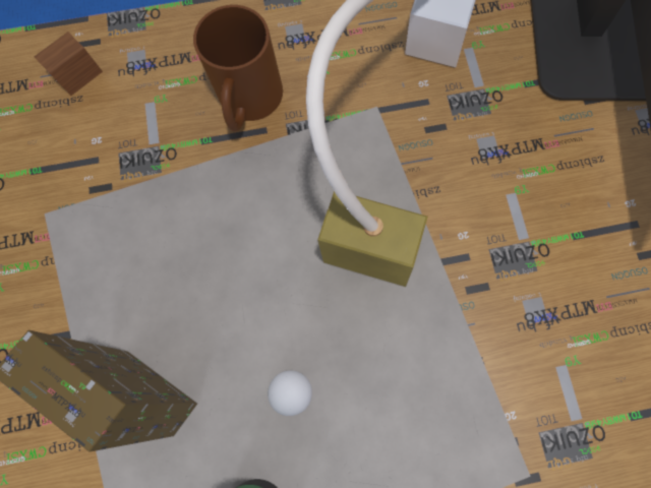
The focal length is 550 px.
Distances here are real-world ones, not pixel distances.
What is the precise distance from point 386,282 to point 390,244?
0.305ft

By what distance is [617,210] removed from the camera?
59.2 centimetres

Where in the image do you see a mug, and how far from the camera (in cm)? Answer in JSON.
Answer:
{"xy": [238, 46], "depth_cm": 63.0}

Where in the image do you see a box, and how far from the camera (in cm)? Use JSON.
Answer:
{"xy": [94, 391], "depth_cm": 39.5}

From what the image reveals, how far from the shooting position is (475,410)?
0.543 metres

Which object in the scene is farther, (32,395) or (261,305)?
(261,305)

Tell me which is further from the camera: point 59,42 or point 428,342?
point 59,42

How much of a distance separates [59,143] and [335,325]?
381 mm

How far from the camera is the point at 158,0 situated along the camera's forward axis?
156.5cm

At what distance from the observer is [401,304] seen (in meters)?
0.577

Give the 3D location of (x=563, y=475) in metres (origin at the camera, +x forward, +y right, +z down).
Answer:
(0.522, 0.232, 0.226)

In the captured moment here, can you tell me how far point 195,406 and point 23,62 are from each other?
1.518 ft

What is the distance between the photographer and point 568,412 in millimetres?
538

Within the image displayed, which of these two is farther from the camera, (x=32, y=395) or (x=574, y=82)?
(x=574, y=82)

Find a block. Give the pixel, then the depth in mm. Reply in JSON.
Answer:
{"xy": [68, 63], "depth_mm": 634}

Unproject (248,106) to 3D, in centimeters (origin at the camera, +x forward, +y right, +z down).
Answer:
(61.7, -8.4, -15.2)

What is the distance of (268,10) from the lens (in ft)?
2.263

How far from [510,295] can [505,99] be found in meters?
0.236

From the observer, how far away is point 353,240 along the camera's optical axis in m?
0.504

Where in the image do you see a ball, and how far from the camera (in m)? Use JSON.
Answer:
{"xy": [290, 392], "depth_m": 0.518}

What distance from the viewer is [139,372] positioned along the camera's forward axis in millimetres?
521
